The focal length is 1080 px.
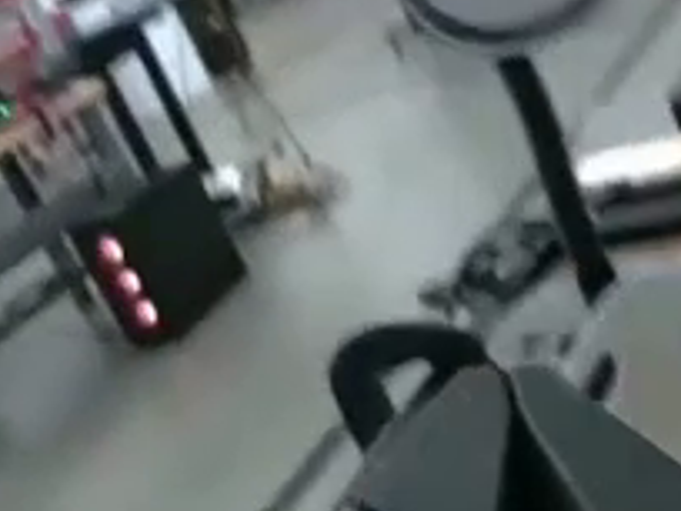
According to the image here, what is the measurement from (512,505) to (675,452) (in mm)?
423

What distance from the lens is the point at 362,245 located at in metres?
3.758

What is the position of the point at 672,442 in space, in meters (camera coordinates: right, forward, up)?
(0.151, 0.482, -0.085)

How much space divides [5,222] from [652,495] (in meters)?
3.913

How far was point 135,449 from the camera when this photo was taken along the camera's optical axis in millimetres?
3128

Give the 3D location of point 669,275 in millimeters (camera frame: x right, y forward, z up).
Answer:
(153, 492, -9)

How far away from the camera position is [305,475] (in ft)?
8.443

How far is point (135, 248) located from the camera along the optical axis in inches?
138.98

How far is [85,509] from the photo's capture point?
2948mm

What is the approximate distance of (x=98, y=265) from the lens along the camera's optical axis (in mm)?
3566

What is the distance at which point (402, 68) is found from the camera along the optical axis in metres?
5.065

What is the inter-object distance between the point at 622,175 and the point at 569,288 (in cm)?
18.3

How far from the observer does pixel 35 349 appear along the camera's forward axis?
4.281m

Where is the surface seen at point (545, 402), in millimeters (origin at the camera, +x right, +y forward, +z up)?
(18, 95, -13)

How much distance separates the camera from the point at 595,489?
0.076 metres

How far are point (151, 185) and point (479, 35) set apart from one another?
3162 mm

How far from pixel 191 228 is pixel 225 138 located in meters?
0.874
